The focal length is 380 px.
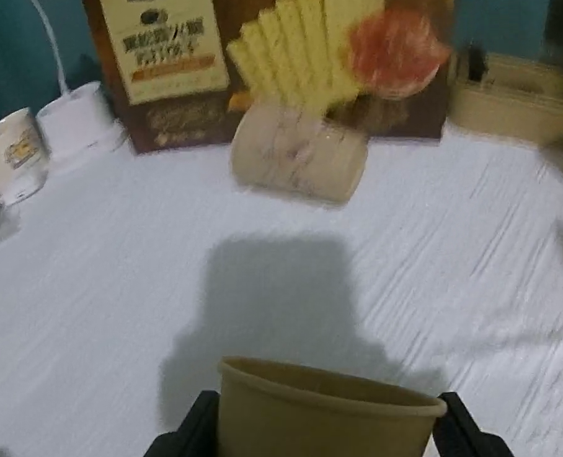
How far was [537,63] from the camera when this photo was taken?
35.4cm

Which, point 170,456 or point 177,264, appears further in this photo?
point 177,264

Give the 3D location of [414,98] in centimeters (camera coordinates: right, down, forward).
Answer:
(11.5, -12.2, 31.7)

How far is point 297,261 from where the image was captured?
25.5 centimetres

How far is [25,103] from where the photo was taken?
0.497 meters

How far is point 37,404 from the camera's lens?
0.660 ft

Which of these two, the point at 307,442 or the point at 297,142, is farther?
the point at 297,142

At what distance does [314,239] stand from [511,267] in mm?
139

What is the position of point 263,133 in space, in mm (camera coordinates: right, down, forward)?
(-14, -70, 273)

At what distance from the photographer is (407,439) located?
0.075 meters

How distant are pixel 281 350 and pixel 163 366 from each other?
0.073 metres

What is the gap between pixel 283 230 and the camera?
280 millimetres

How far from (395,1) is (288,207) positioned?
19.4 cm

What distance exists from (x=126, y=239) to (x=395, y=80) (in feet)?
0.877

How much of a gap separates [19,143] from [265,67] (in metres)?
0.342

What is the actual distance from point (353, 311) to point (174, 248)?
14.6cm

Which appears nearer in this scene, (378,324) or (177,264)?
(378,324)

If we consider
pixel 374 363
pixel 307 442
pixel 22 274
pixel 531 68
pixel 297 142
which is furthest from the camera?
pixel 531 68

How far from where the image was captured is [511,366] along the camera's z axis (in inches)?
6.73

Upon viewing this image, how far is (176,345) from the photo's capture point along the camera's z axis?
0.221 meters

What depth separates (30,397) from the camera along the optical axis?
0.205 metres

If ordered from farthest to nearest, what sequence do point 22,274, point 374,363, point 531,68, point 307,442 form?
1. point 531,68
2. point 22,274
3. point 374,363
4. point 307,442

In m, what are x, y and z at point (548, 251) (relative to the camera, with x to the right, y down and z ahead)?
(0.191, 0.009, 0.226)
